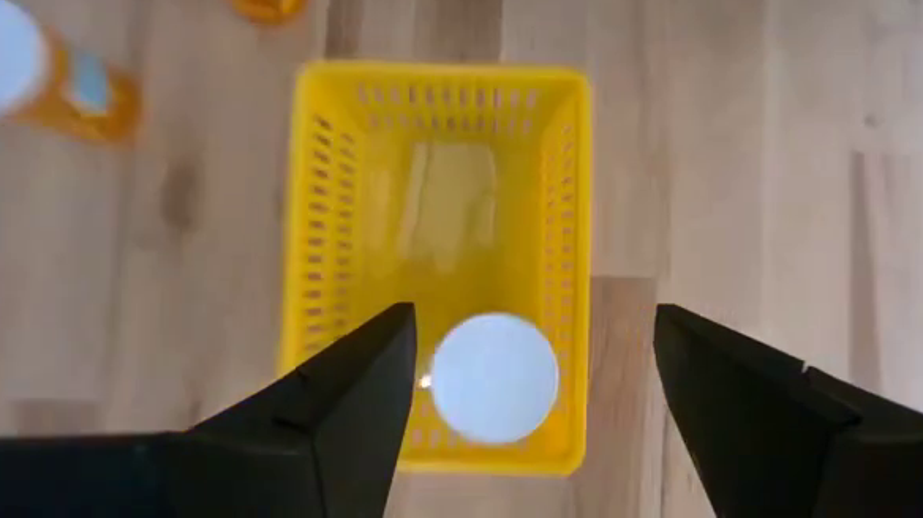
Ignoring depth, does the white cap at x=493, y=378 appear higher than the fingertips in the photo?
no

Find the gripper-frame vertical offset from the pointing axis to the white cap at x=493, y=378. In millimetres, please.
54 down

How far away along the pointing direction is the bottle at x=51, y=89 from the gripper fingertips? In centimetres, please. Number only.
11.1

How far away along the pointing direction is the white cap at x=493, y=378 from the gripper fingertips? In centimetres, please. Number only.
5.4

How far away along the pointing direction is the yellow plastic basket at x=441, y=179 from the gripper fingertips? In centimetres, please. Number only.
14.9

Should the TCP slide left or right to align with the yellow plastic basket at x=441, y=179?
left

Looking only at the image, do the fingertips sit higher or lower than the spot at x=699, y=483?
higher

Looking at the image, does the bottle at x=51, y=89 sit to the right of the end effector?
no

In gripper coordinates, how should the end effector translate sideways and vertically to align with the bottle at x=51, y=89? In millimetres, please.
185 left, 39 up

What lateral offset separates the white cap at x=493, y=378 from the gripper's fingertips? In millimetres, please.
11 left

